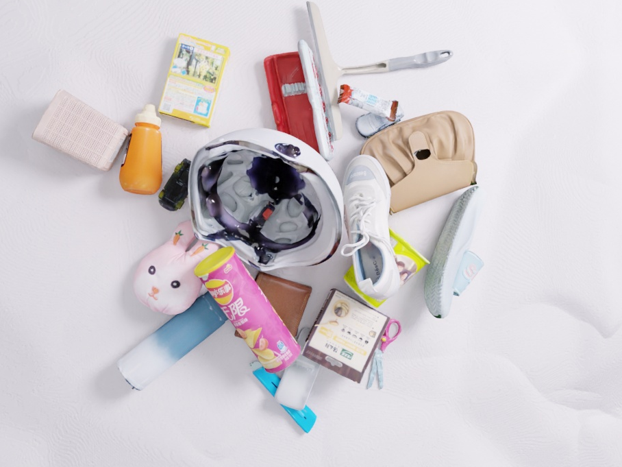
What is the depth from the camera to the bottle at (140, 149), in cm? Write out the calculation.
Edge pixels: (146, 104), (146, 195)
Physical size across the line of sight ≈ 14.9 cm
Size in the image = 195 − 104 = 91 px
Focal length ≈ 630 px
Depth = focal length × physical size / size in the image = 630 × 14.9 / 91 = 103.2 cm
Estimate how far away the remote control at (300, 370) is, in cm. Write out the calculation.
Edge pixels: (310, 328), (281, 404)
Physical size across the line of sight ≈ 14.1 cm
Size in the image = √((310 − 281)² + (404 − 328)²) = 81 px
Depth = focal length × physical size / size in the image = 630 × 14.1 / 81 = 109.7 cm
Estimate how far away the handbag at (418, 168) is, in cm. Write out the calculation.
Edge pixels: (361, 154), (465, 116)
Physical size across the line of sight ≈ 19.3 cm
Size in the image = √((465 − 361)² + (154 − 116)²) = 111 px
Depth = focal length × physical size / size in the image = 630 × 19.3 / 111 = 109.5 cm
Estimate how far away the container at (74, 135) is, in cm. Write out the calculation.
Edge pixels: (44, 112), (118, 153)
Physical size across the line of sight ≈ 13.6 cm
Size in the image = √((118 − 44)² + (153 − 112)²) = 85 px
Depth = focal length × physical size / size in the image = 630 × 13.6 / 85 = 100.8 cm
